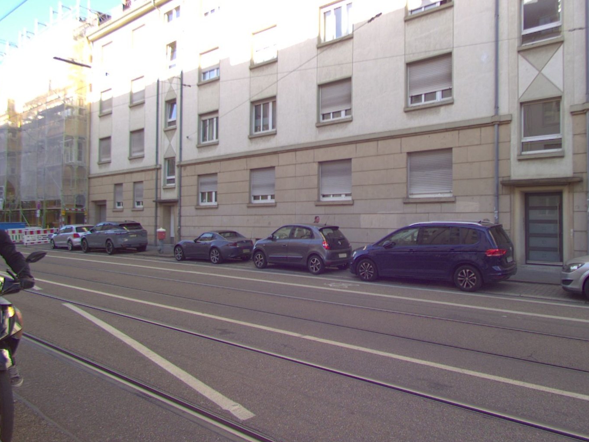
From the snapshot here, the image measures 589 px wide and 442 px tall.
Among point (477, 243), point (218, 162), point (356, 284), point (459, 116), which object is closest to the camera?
point (477, 243)

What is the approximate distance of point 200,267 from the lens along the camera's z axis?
1601 cm

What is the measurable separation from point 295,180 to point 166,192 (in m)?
10.0

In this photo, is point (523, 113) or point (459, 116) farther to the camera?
point (459, 116)

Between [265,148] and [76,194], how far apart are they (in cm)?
1769

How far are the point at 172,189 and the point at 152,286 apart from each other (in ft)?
51.3

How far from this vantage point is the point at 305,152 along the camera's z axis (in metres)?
18.5

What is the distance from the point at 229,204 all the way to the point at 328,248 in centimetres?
963

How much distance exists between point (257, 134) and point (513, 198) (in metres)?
12.1

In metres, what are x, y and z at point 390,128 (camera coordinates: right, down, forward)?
(3.58, -3.36, 15.91)

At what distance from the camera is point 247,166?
2104cm

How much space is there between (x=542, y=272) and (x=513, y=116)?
4.71 m

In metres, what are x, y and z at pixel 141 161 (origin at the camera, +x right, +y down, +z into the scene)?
(-9.55, -3.65, 27.42)

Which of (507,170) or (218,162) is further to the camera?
(218,162)

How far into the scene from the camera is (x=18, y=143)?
3836cm

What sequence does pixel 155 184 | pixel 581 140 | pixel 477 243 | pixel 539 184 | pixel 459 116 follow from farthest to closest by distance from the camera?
1. pixel 155 184
2. pixel 459 116
3. pixel 539 184
4. pixel 581 140
5. pixel 477 243

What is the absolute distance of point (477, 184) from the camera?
13.8m

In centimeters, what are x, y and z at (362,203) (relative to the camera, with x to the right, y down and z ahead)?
(265, -66, 1669)

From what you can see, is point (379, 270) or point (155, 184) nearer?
point (379, 270)

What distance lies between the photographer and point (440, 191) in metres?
14.8

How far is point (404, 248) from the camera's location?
11.1 m

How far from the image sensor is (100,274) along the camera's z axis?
42.8 feet

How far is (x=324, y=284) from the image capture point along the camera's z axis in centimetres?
1114
